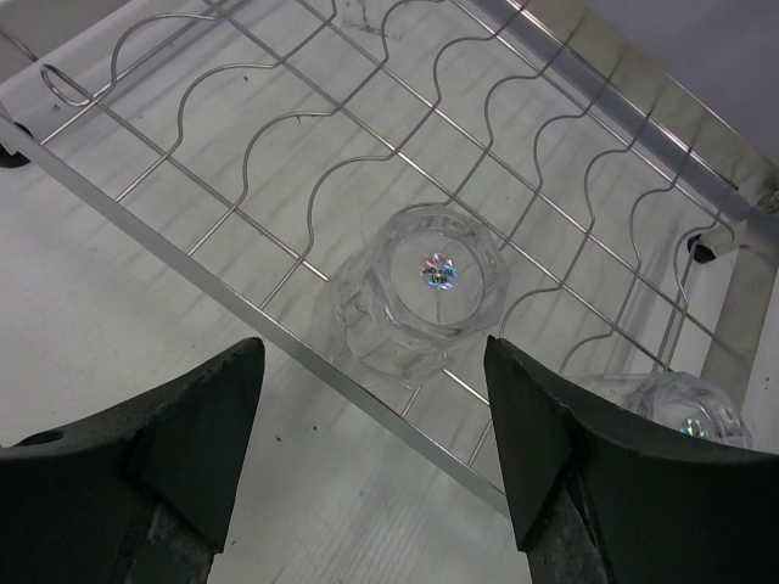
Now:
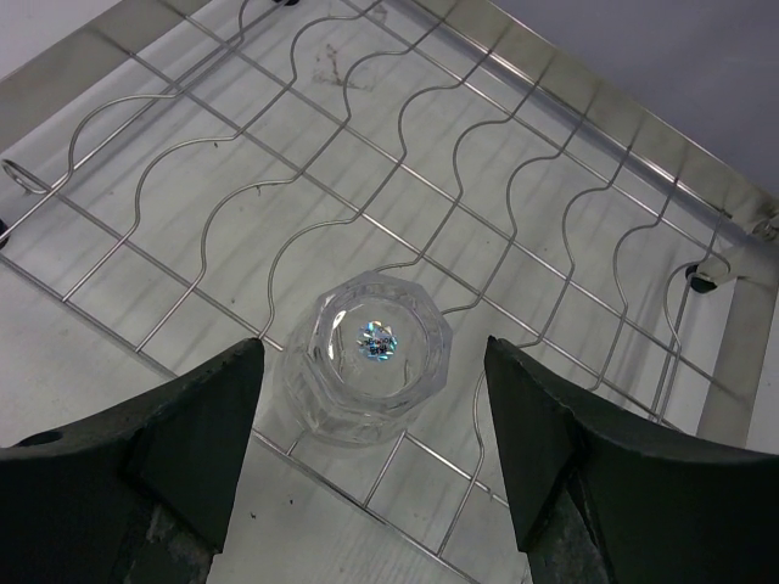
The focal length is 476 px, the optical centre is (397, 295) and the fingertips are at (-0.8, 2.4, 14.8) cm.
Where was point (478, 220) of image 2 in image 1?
[506, 169]
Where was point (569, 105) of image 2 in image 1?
[594, 68]
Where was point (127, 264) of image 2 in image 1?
[168, 180]
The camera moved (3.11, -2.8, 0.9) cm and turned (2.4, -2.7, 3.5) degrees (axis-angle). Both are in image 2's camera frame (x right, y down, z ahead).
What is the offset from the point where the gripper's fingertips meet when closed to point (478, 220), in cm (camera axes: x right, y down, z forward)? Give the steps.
In image 1: (506, 169)
Lens distortion: small
Corrected for the turn = (506, 169) rotated by (-2.4, 2.7, -3.5) degrees = (521, 182)
Parallax in x = 521 - 478 = 43 px
Pixels from centre = 521 - 397 = 124 px
Depth = (focal length · move right - pixels from centre · move ahead) / parallax = (476 · 3.11 - 124 · 0.9) / 43 = (1480.36 - 111.6) / 43 = 1368.76 / 43 = 31.8 cm
Right of the camera = (x - centre x) · depth / focal length = (478 - 397) · 31.8 / 476 = 5.4 cm
Down from the camera = (y - centre y) · depth / focal length = (220 - 295) · 31.8 / 476 = -5.0 cm
From the fingertips = (right, down, depth) - fingertips = (5.4, -5.0, 31.8) - (-0.8, 2.4, 14.8) = (6.2, -7.4, 17.0) cm
Between the fingers? no
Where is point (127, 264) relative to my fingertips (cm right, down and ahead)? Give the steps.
In image 1: (168, 180)
Lens distortion: small
Corrected for the turn = (168, 180) rotated by (-2.4, 2.7, -3.5) degrees = (191, 216)
Parallax in x = 191 - 127 = 64 px
Pixels from centre = 191 - 397 = -206 px
Depth = (focal length · move right - pixels from centre · move ahead) / parallax = (476 · 3.11 - (-206) · 0.9) / 64 = (1480.36 - (-185.4)) / 64 = 1665.76 / 64 = 26.0 cm
Right of the camera = (x - centre x) · depth / focal length = (127 - 397) · 26.0 / 476 = -14.7 cm
Down from the camera = (y - centre y) · depth / focal length = (264 - 295) · 26.0 / 476 = -1.7 cm
From the fingertips = (right, down, depth) - fingertips = (-14.7, -1.7, 26.0) - (-0.8, 2.4, 14.8) = (-13.9, -4.1, 11.2) cm
Between the fingers? no
